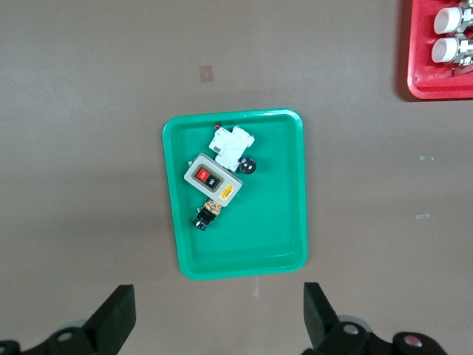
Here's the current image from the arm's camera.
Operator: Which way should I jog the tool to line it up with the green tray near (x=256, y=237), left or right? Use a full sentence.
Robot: The green tray near (x=256, y=237) is positioned to the gripper's right.
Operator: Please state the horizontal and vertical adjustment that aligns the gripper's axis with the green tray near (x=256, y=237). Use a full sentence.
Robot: The in-plane displacement from the gripper axis to the green tray near (x=256, y=237) amounts to 47 mm to the right and 95 mm down.
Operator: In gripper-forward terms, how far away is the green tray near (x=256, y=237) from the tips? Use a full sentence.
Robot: The remaining forward travel before the fingers are even with the green tray near (x=256, y=237) is 434 mm.
